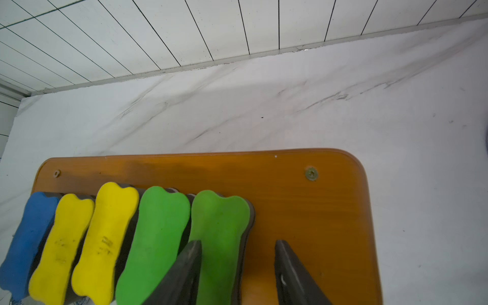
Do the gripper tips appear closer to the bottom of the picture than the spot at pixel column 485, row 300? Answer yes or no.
No.
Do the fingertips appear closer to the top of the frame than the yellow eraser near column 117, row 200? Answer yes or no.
No.
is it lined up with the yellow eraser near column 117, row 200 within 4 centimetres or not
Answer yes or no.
no
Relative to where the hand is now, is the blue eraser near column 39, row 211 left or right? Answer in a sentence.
With respect to the fingers, the blue eraser near column 39, row 211 is located on the left.
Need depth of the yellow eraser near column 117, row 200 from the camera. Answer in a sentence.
The estimated depth of the yellow eraser near column 117, row 200 from the camera is 12.1 centimetres.
